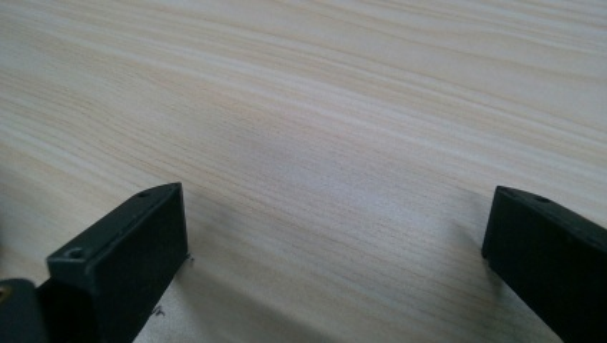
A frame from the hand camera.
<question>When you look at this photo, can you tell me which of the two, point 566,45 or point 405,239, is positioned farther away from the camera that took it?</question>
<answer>Point 566,45.</answer>
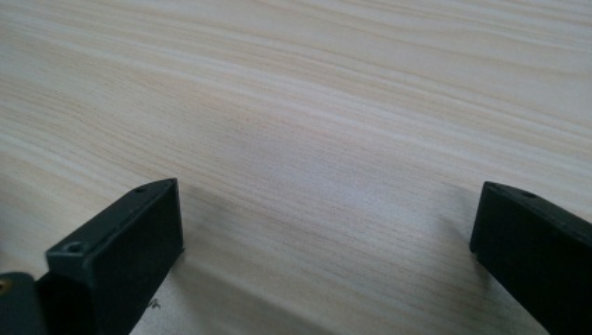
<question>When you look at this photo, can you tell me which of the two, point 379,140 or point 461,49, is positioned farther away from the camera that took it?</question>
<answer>Point 461,49.</answer>
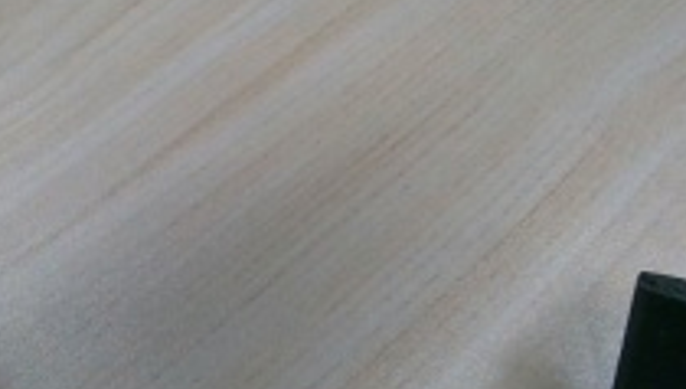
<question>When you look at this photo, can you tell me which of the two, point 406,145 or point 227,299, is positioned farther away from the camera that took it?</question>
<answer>Point 406,145.</answer>
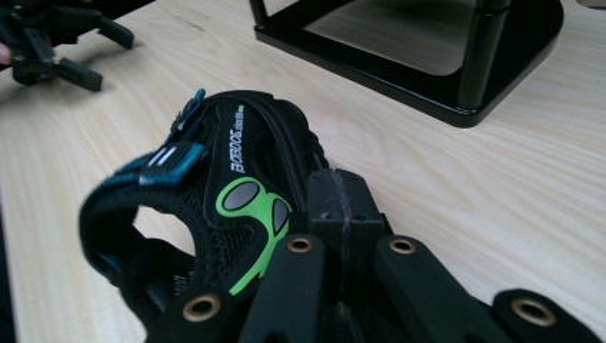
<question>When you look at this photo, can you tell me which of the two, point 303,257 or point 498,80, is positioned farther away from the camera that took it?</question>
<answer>Point 498,80.</answer>
